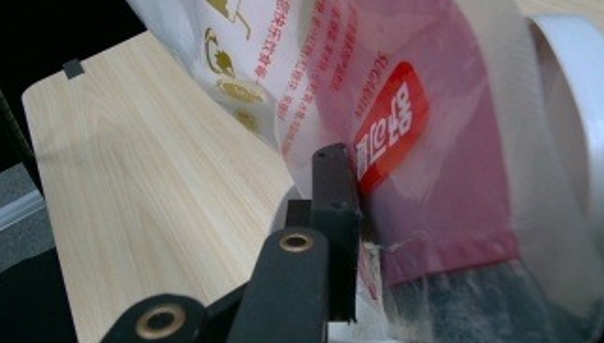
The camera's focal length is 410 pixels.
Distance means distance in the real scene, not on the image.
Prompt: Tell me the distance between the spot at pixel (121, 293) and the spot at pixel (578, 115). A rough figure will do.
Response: Somewhere around 294 millimetres.

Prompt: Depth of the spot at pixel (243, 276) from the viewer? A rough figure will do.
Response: Around 274 millimetres.

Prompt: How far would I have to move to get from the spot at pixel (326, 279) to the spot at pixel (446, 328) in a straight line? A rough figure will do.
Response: My estimate is 21 millimetres.

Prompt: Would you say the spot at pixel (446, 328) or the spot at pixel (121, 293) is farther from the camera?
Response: I think the spot at pixel (121, 293).

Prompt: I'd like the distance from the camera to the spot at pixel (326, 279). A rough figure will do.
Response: It's roughly 63 millimetres from the lens.

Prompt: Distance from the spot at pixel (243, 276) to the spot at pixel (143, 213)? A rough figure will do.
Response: About 109 millimetres.

